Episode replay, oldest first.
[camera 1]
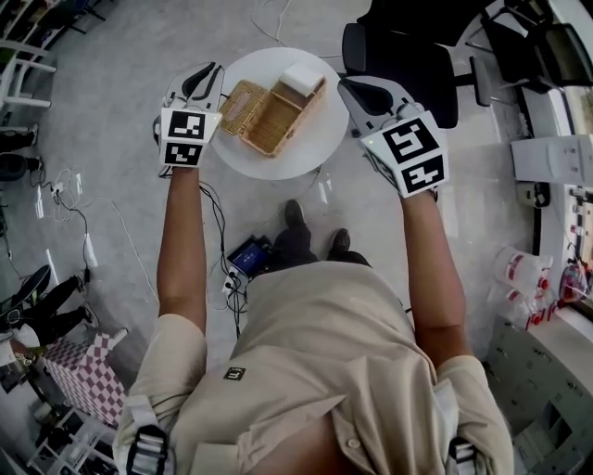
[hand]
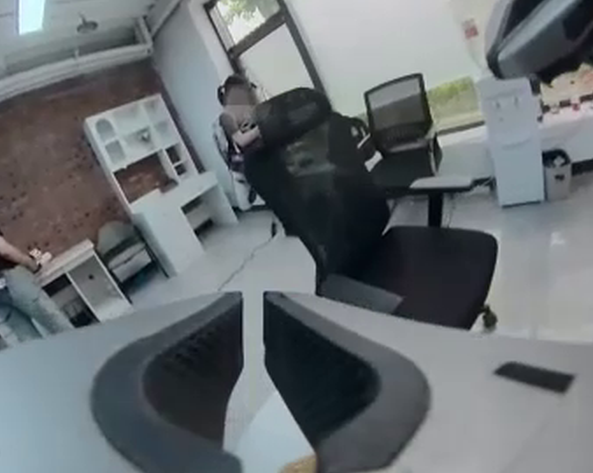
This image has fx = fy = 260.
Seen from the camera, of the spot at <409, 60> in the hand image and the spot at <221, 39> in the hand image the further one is the spot at <221, 39> in the hand image.
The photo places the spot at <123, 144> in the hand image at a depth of 2.39 meters.
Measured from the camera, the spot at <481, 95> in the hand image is 1.24 meters away.
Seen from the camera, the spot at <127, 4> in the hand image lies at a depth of 1.69 meters.
